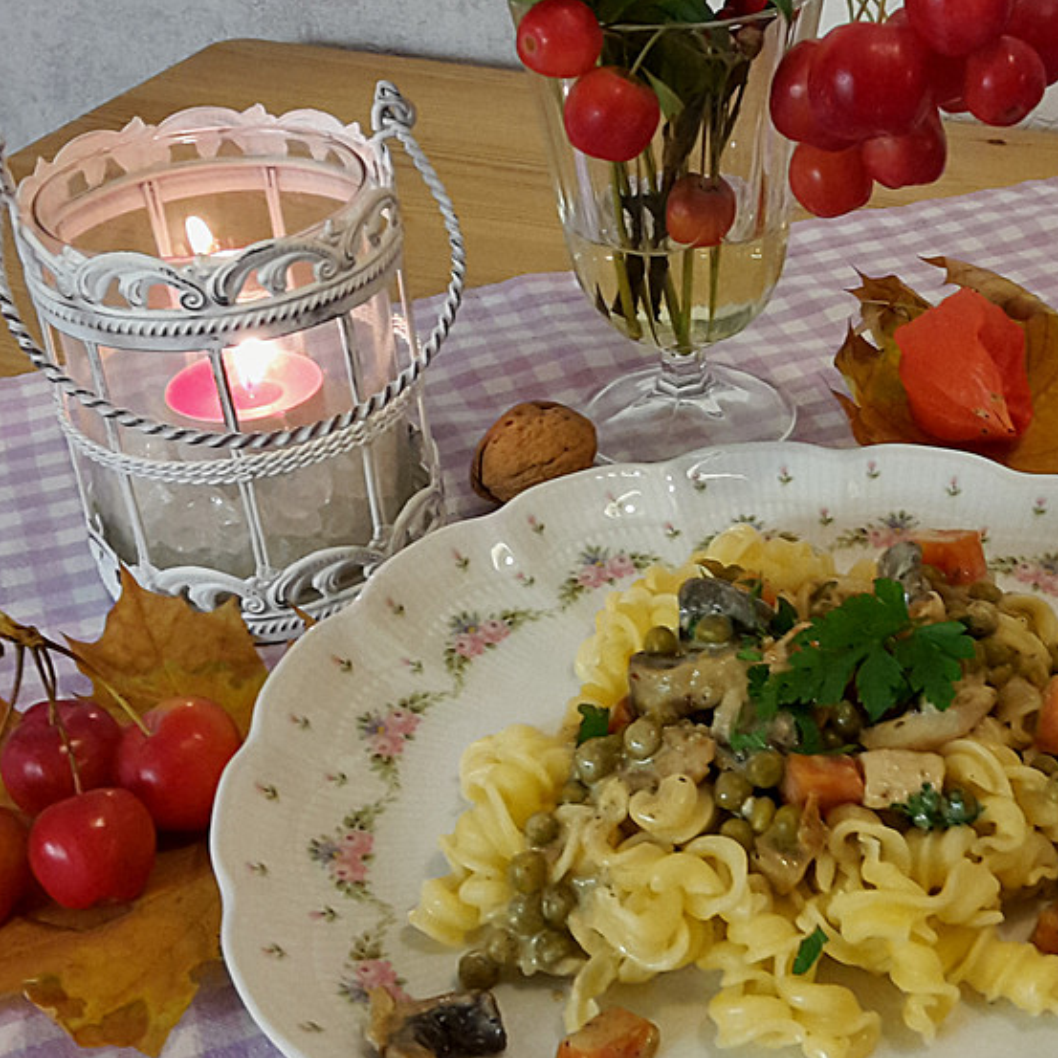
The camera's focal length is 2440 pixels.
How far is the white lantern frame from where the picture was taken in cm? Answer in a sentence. It's 56.0 centimetres away.
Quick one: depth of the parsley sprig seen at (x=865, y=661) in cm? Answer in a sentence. Its depth is about 51.5 centimetres.
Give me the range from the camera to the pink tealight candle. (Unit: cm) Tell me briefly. Roughly 58.8 centimetres.
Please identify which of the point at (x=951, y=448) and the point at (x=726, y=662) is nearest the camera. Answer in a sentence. The point at (x=726, y=662) is the nearer one.
